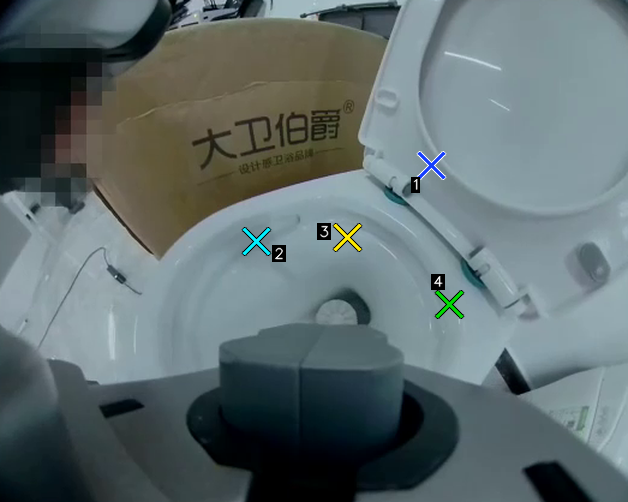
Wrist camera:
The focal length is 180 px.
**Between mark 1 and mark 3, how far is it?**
180 mm

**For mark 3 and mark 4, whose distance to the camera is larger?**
My answer is mark 3.

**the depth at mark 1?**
Mark 1 sits about 193 mm away.

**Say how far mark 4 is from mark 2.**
Around 283 mm, point to point.

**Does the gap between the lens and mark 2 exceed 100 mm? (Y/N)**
Y.

